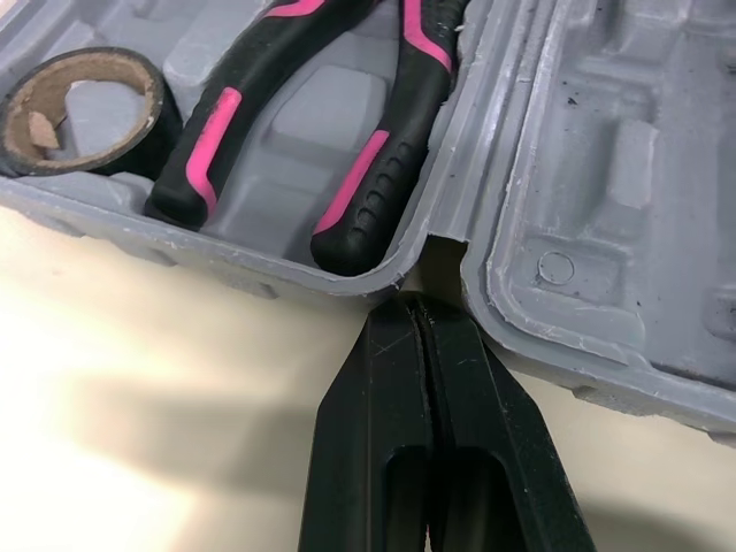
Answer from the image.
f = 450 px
The black tape roll at (81,109) — depth? Roughly is fine. Answer: The black tape roll at (81,109) sits about 108 mm away.
Estimate the distance from the camera to the surface at (400,278). Roughly is fine. Answer: The depth is 82 mm.
distance from camera to the surface at (292,146)? Roughly is fine. Answer: Approximately 106 mm.
